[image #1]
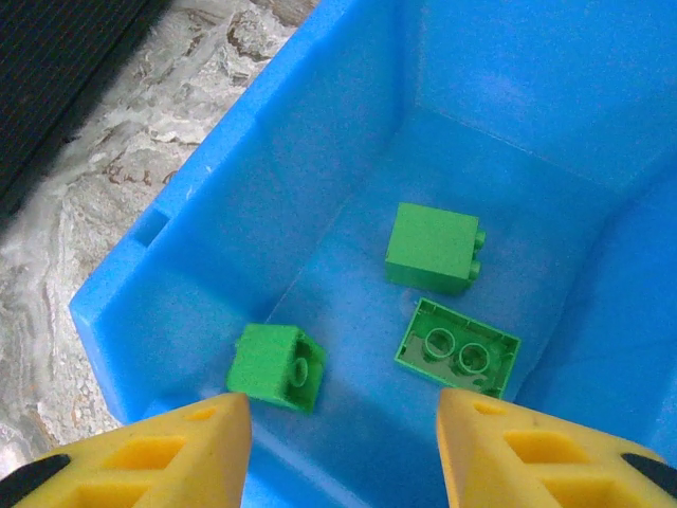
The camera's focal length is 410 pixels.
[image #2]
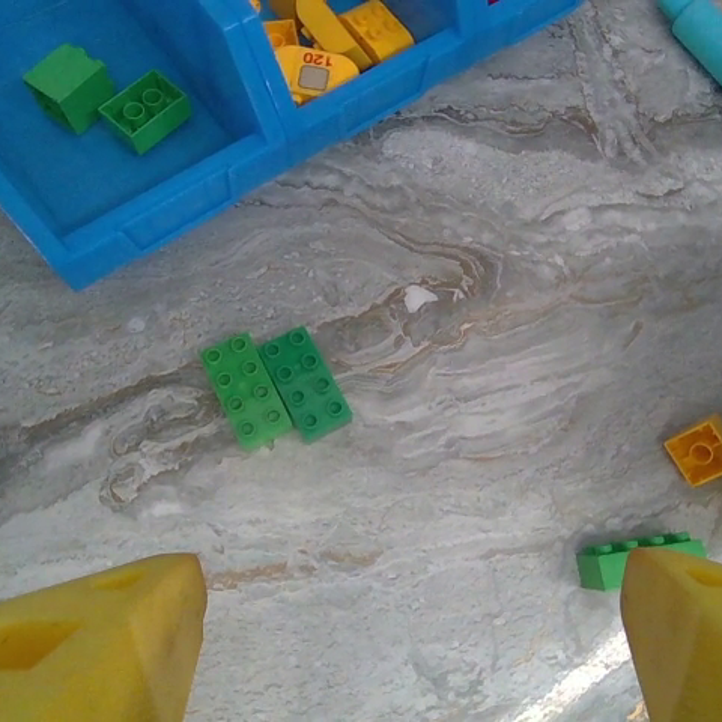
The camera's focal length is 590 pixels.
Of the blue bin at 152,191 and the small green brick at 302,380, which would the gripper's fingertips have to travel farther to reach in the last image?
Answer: the blue bin
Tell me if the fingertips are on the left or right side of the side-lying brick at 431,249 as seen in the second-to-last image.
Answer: left
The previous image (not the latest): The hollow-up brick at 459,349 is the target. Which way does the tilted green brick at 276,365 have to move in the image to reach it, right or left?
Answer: right
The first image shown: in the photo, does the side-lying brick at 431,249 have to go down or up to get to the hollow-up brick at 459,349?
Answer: down
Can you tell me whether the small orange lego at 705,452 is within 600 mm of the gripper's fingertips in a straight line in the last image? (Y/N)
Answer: Y
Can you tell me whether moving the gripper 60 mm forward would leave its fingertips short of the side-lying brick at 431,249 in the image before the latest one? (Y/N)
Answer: Y
